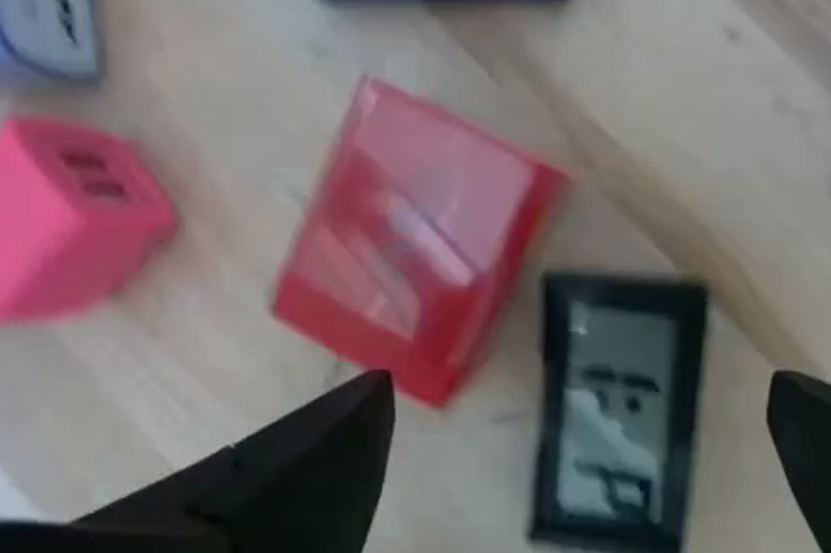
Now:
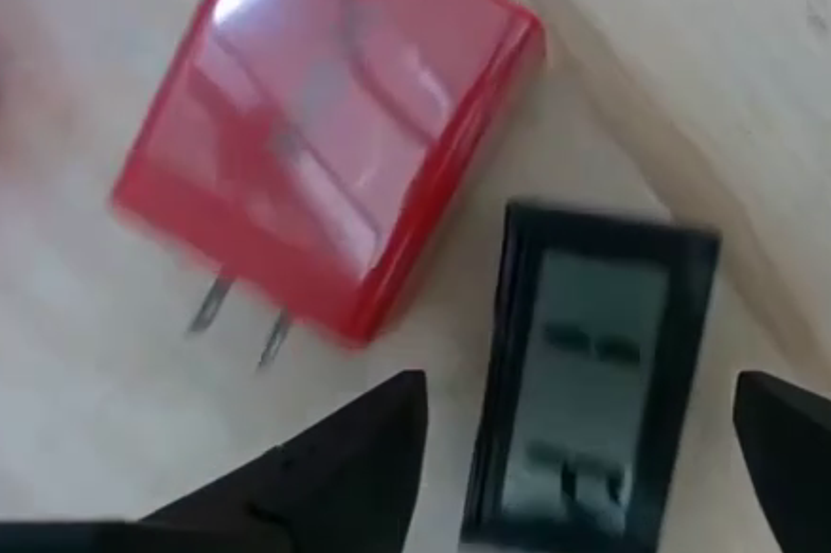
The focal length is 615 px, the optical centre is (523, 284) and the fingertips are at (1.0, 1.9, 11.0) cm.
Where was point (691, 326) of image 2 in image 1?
[694, 360]
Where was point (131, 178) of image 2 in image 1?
[287, 295]
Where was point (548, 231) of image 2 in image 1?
[578, 296]
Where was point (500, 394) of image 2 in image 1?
[550, 423]
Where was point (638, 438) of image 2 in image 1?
[663, 449]
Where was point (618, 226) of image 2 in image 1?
[632, 286]
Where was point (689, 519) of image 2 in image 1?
[711, 512]
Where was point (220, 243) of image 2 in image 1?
[347, 340]
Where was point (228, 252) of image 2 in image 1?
[353, 346]
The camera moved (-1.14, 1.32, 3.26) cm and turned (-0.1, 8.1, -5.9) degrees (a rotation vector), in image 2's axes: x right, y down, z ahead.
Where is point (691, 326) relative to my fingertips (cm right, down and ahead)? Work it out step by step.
Match in image 1: (694, 360)
Lens distortion: small
Without the rotation = (694, 360) rotated by (0.1, -8.1, 5.9) degrees = (595, 369)
Parallax in x = 595 − 691 = -96 px
Pixels from centre = 595 − 523 = 72 px
Depth = (focal length × move right − pixels from centre × move ahead) / parallax = (615 × (-1.14) − 72 × 3.26) / (-96) = (-701.1 − 234.72) / (-96) = -935.82 / (-96) = 9.7 cm
Right of the camera = (x − centre x) × depth / focal length = (691 − 523) × 9.7 / 615 = 2.6 cm
Down from the camera = (y − centre y) × depth / focal length = (326 − 284) × 9.7 / 615 = 0.7 cm
Offset = (right, down, depth) − fingertips = (2.6, 0.7, 9.7) − (1.0, 1.9, 11.0) = (1.6, -1.2, -1.3) cm
Between the fingers? maybe
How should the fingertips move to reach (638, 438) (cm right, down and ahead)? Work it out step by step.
Match in image 1: (663, 449)
Lens distortion: small
Without the rotation = (663, 449) rotated by (0.1, -8.1, 5.9) degrees = (557, 453)
Parallax in x = 557 − 638 = -81 px
Pixels from centre = 557 − 523 = 34 px
Depth = (focal length × move right − pixels from centre × move ahead) / parallax = (615 × (-1.14) − 34 × 3.26) / (-81) = (-701.1 − 110.84) / (-81) = -811.94 / (-81) = 10.0 cm
Right of the camera = (x − centre x) × depth / focal length = (638 − 523) × 10.0 / 615 = 1.9 cm
Down from the camera = (y − centre y) × depth / focal length = (438 − 284) × 10.0 / 615 = 2.5 cm
Offset = (right, down, depth) − fingertips = (1.9, 2.5, 10.0) − (1.0, 1.9, 11.0) = (0.9, 0.6, -1.0) cm
Between the fingers? yes
